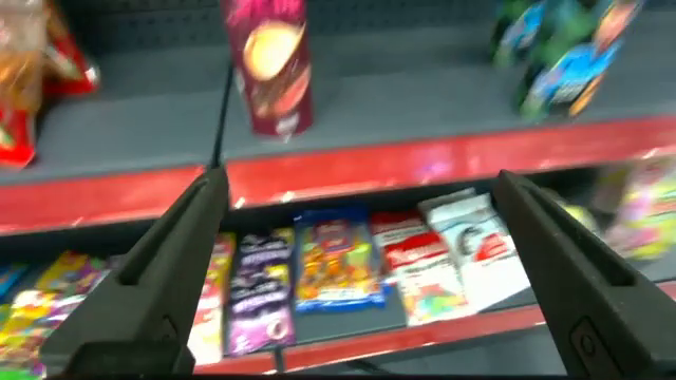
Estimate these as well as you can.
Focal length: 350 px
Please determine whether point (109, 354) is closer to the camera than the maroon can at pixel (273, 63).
Yes.
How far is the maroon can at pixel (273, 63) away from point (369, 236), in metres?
Roughly 0.479 m in a straight line.
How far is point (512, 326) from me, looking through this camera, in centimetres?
The depth is 63.0 cm.
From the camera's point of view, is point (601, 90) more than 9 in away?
Yes.
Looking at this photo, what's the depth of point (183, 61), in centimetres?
Roughly 45.9 cm.
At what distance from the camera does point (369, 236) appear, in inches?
Roughly 27.3 in.
